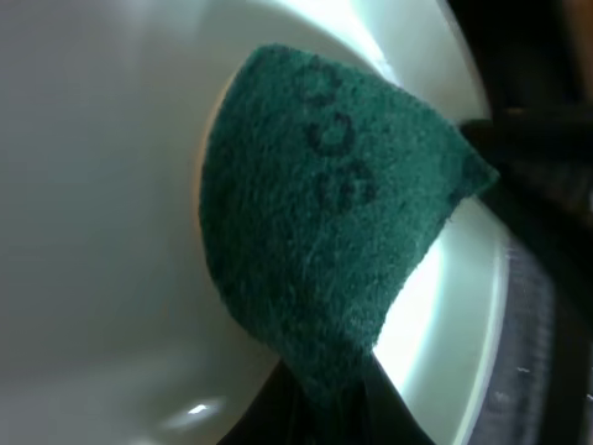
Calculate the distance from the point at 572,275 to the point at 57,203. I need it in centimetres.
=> Estimated: 11.3 centimetres.
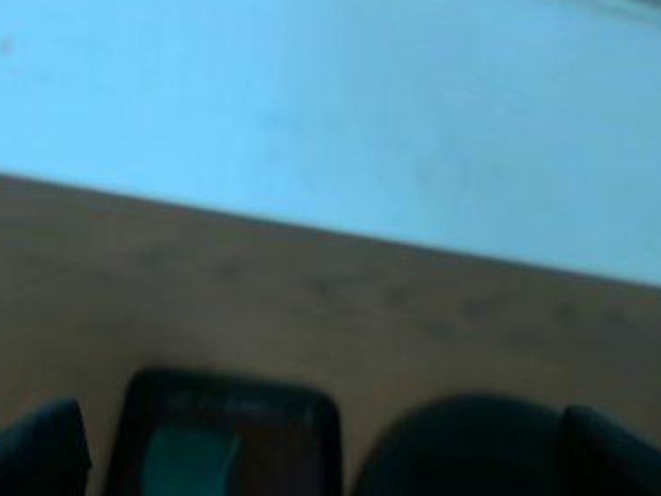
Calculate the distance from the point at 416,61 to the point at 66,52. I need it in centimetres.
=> Estimated: 35.7 centimetres.
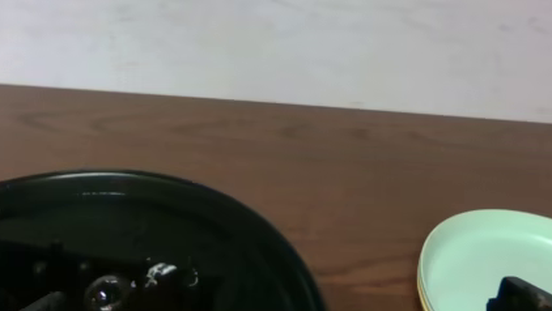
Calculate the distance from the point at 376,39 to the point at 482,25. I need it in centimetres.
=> Estimated: 14.2 centimetres.
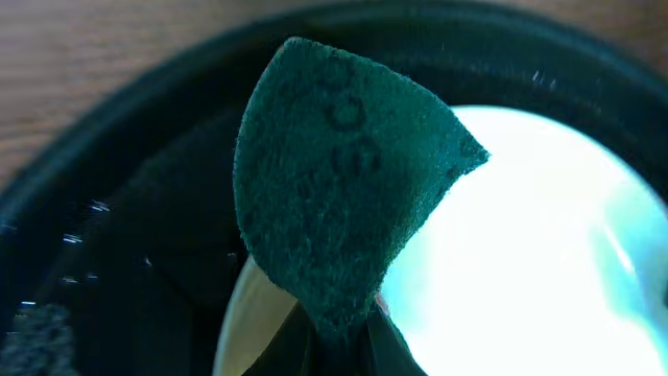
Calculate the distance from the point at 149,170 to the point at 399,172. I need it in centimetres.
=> Estimated: 9.1 centimetres.
